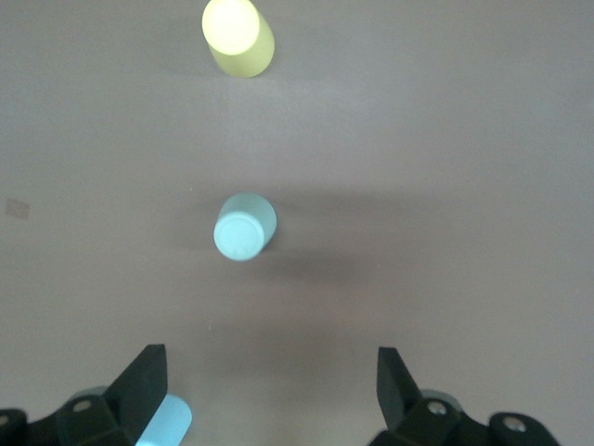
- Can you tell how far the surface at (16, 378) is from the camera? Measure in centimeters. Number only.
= 54.1
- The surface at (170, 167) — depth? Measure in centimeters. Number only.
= 46.5
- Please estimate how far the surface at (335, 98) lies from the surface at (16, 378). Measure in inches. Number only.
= 24.5
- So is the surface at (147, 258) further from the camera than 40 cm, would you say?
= yes
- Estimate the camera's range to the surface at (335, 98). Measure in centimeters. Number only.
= 44.4
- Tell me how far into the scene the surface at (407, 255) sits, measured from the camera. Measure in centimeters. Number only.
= 49.1
